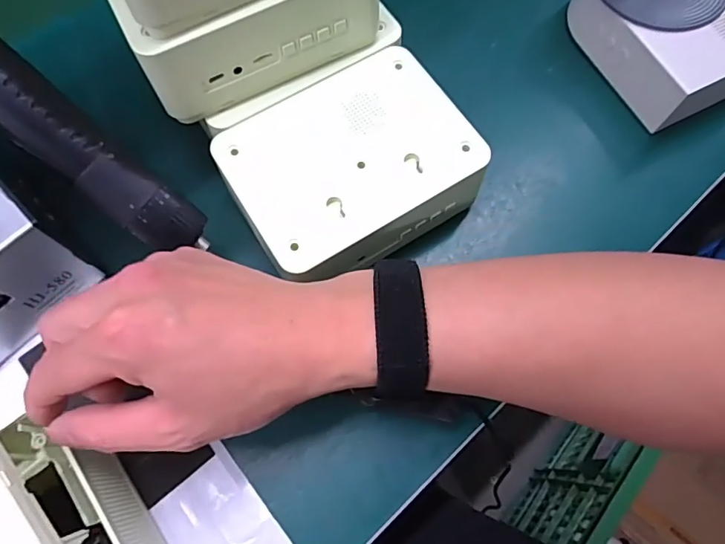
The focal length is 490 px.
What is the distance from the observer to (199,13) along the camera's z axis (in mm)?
240

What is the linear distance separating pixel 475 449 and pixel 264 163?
32.98 inches

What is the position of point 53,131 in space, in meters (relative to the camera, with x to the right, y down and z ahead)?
(-0.153, -0.070, 0.243)

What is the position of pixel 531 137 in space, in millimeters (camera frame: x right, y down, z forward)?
(126, -100, 366)

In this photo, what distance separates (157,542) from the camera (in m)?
0.254

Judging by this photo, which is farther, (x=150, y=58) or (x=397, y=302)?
(x=150, y=58)

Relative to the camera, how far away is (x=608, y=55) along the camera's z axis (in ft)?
1.168

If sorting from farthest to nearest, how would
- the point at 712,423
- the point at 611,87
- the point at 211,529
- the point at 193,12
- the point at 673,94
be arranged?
1. the point at 611,87
2. the point at 673,94
3. the point at 211,529
4. the point at 193,12
5. the point at 712,423

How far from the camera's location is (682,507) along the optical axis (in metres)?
0.877

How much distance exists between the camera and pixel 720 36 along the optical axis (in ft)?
1.077

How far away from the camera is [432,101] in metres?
0.297

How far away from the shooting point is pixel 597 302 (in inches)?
7.70

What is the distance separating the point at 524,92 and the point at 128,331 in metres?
0.326

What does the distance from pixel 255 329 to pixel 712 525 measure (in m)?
0.997

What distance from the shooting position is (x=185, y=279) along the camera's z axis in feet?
0.671

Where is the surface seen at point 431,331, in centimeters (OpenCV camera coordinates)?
(2.8, 2.4, 20.0)

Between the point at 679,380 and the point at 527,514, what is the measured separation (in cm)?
75.9

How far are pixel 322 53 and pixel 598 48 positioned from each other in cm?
21.1

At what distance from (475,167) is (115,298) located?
0.197 m

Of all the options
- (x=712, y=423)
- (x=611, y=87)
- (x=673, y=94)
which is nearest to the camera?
(x=712, y=423)

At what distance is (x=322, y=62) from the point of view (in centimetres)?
30.0

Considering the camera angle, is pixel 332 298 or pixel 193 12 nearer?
pixel 332 298

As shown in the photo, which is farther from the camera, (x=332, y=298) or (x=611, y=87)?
(x=611, y=87)
